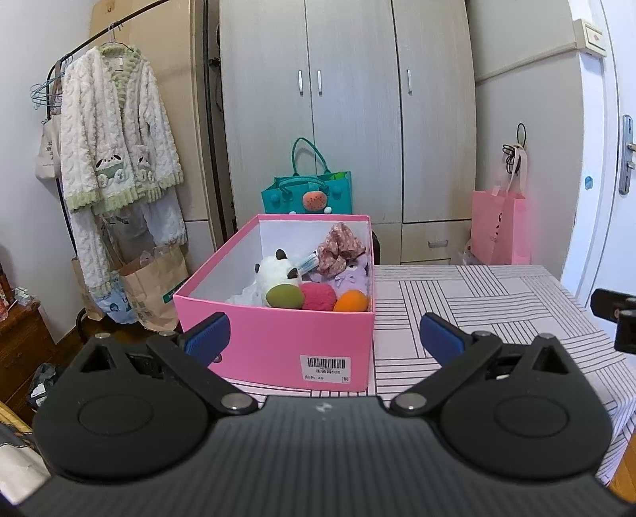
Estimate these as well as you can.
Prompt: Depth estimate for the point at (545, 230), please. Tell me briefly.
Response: The depth at the point at (545, 230) is 708 mm.

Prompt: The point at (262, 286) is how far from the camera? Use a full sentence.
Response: Relative to the camera, the point at (262, 286) sits at a depth of 434 mm.

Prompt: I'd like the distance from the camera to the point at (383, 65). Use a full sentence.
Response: The camera is separated from the point at (383, 65) by 1002 mm.

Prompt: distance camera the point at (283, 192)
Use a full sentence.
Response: The point at (283, 192) lies at roughly 982 mm from the camera.

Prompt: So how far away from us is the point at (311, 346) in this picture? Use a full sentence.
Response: In camera coordinates, the point at (311, 346) has a depth of 273 mm.

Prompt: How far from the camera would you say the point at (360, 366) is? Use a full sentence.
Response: Relative to the camera, the point at (360, 366) sits at a depth of 277 mm.

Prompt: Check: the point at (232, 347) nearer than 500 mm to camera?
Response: yes

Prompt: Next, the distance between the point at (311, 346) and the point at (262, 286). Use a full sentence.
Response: The 3D distance between the point at (311, 346) and the point at (262, 286) comes to 183 mm.

